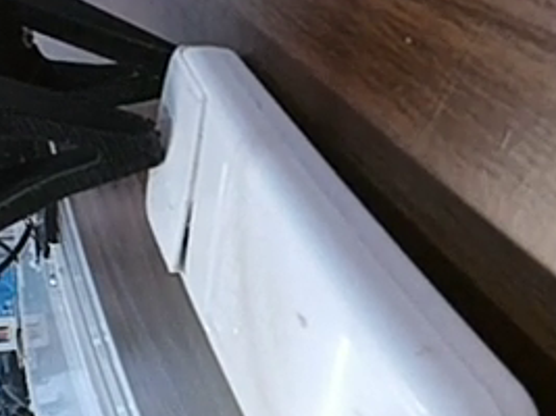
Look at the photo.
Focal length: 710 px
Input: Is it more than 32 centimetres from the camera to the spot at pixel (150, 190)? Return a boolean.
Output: False
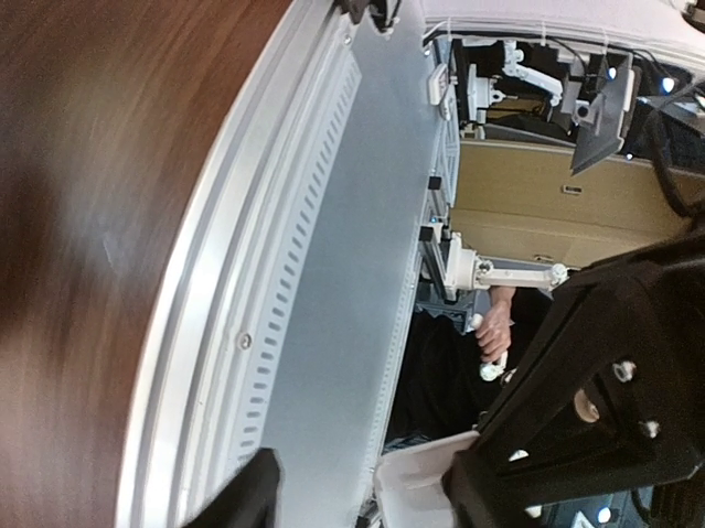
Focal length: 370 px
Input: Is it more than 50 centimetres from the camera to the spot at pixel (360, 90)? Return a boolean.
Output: False
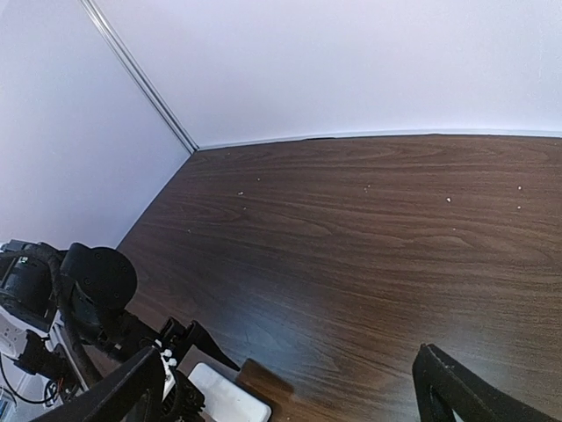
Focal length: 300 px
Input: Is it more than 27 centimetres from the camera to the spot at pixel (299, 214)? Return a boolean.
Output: True
